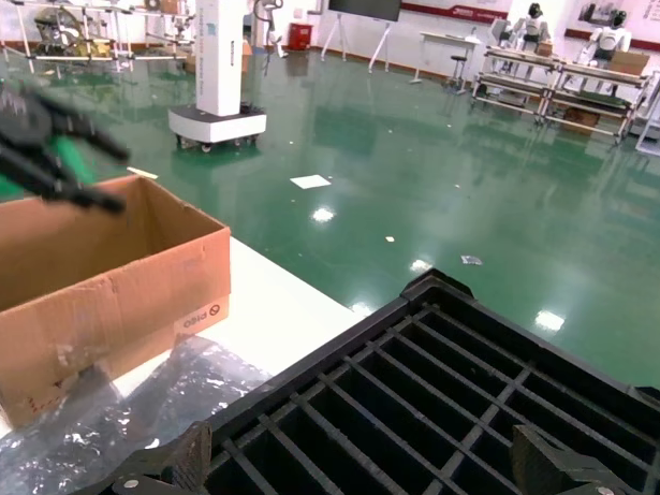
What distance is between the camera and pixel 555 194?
135.49 inches

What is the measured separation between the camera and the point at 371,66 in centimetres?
730.7

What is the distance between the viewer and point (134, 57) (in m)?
5.303

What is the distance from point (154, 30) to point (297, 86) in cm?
192.0

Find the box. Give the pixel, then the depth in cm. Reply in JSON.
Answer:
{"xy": [108, 285], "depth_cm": 48.6}

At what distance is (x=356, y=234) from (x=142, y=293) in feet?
6.454

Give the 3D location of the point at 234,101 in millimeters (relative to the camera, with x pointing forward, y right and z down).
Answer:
(3255, -734, -1124)

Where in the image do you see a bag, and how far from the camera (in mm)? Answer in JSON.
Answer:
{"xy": [150, 403], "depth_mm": 487}

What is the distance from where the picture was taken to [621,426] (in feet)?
1.408

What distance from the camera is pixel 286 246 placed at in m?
2.256

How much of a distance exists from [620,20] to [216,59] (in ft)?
17.146

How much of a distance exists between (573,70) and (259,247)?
5024mm

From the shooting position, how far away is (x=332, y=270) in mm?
2113

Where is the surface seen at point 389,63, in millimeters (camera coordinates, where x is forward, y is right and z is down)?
(7221, 1013, -3148)

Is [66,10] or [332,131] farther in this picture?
[66,10]

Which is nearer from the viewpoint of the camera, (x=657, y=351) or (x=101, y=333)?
(x=101, y=333)

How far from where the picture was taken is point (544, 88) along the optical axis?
548.5cm

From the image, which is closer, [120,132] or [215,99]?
[215,99]

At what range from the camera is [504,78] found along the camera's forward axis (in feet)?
18.879
